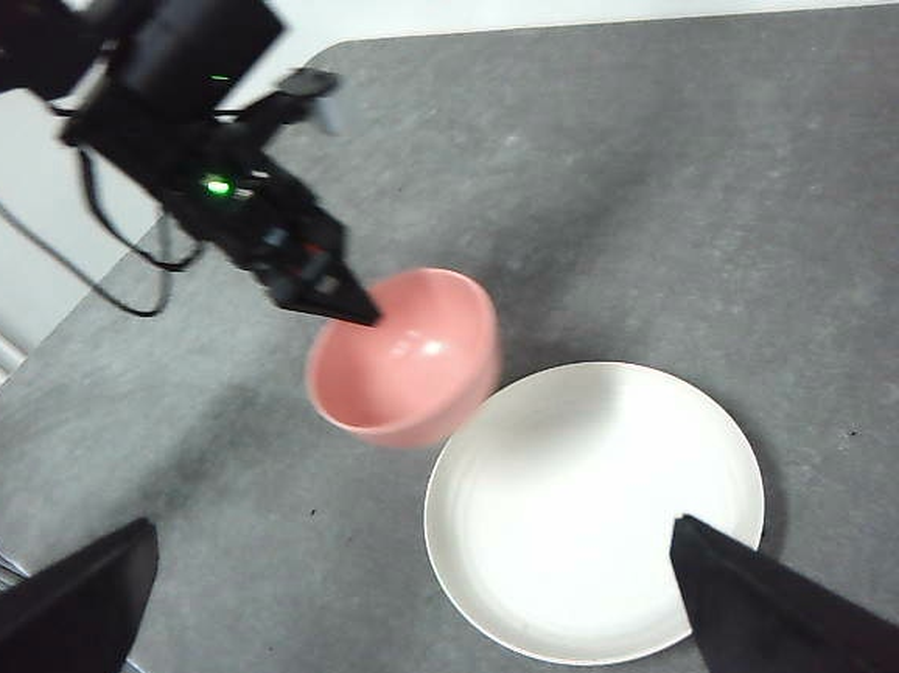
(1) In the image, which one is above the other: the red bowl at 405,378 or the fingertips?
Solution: In the image, the red bowl at 405,378 is above the fingertips.
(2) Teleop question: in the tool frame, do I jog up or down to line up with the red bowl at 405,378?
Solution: In the end effector's frame, pointing straight at the red bowl at 405,378 requires the gripper to move down.
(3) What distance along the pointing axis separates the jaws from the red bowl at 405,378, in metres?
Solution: 0.358 m more.
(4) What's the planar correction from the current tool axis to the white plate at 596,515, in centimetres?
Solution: It's 11.3 cm to the right and 17.0 cm down.
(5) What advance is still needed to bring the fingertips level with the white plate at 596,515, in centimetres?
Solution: Still 27.1 cm.
